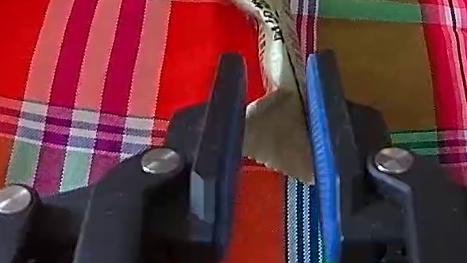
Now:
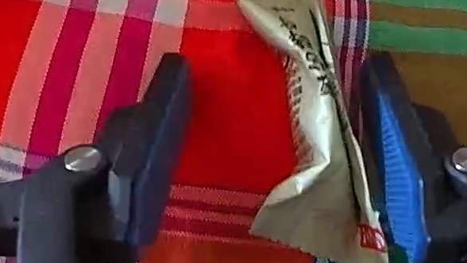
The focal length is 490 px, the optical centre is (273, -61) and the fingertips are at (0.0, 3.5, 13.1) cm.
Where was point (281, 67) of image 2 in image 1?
[251, 27]
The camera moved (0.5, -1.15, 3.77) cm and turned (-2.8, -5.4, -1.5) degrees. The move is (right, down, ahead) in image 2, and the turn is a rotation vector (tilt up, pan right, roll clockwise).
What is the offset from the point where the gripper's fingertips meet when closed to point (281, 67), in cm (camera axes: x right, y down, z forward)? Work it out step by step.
In image 1: (251, 27)
Lens distortion: small
Without the rotation = (251, 27) rotated by (2.8, 5.4, 1.5) degrees = (295, 2)
Parallax in y = 2 − 67 = -65 px
Pixels from centre = 2 − (-61) = 63 px
Depth = (focal length × move down − pixels from centre × move ahead) ÷ parallax = (490 × (-1.15) − 63 × 3.77) ÷ (-65) = (-563.5 − 237.51) ÷ (-65) = -801.01 ÷ (-65) = 12.3 cm
Right of the camera = (x − centre x) × depth ÷ focal length = (281 − 273) × 12.3 ÷ 490 = 0.2 cm
Down from the camera = (y − centre y) × depth ÷ focal length = (67 − (-61)) × 12.3 ÷ 490 = 3.2 cm
From the fingertips = (right, down, depth) − fingertips = (0.2, 3.2, 12.3) − (0.0, 3.5, 13.1) = (0.2, -0.3, -0.8) cm
If I closed now, would that point be between the fingertips? yes
